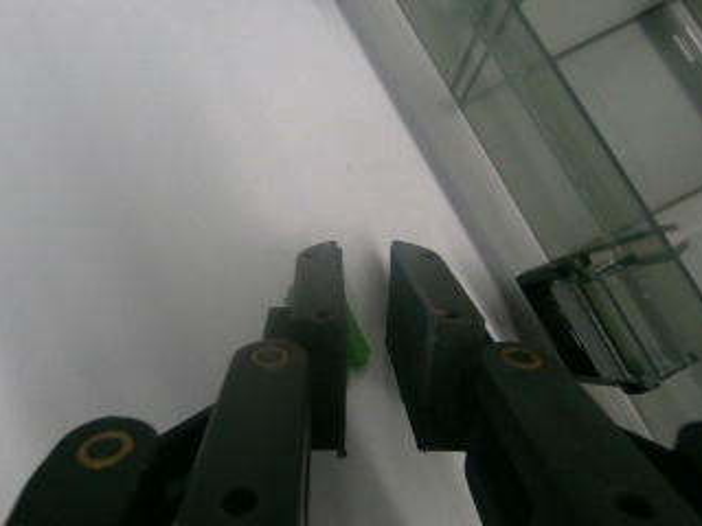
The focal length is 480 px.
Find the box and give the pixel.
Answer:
[624, 165]

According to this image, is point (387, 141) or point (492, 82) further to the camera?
point (387, 141)

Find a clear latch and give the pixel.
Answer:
(599,329)

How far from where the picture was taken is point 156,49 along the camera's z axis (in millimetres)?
126

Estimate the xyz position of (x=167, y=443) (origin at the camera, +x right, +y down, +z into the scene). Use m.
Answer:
(-0.024, 0.023, 0.060)

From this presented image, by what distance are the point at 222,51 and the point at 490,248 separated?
0.287 ft

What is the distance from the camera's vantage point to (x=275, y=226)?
12.0cm

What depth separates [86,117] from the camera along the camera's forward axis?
12.3 centimetres

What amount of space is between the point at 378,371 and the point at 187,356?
0.05 meters

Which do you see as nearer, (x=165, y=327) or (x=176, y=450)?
(x=176, y=450)

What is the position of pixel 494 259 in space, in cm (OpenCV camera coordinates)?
(3.5, -0.1, 11.9)

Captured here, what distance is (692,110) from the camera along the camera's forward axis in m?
0.12

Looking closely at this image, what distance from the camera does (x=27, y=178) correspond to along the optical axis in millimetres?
121

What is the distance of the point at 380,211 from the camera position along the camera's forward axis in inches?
4.76

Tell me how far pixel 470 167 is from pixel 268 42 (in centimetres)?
6.3

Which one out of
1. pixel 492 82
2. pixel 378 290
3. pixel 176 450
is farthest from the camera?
pixel 378 290

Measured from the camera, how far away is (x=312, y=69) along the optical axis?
0.413 ft

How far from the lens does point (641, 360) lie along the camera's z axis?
0.279 ft

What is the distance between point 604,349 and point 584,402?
3.3cm
